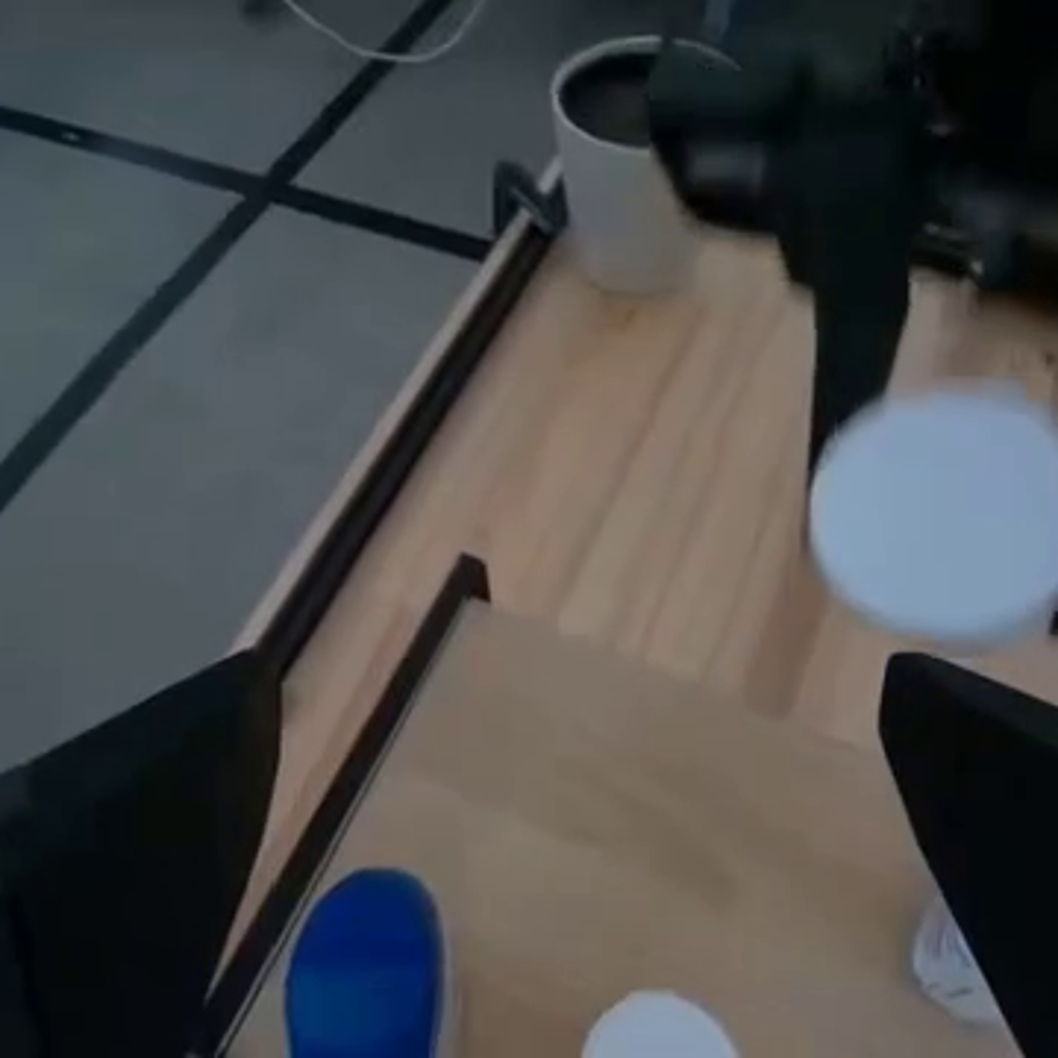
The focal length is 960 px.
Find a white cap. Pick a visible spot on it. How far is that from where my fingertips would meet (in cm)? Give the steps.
Where the fingertips would meet: at (602, 704), depth ≈ 11.0 cm
White cap: at (956, 495), depth ≈ 16.6 cm
Ahead = object depth − fingertip depth = 16.6 − 11.0 = 5.6 cm
Right of the fingertips ≈ 6.7 cm
Down from the fingertips ≈ -2.6 cm
Straight-line distance = √(ahead² + right² + down²) = √(5.6² + 6.7² + (-2.6)²) = 9.1 cm
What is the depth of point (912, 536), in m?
0.166
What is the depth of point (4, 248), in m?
2.094
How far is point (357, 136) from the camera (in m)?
2.283
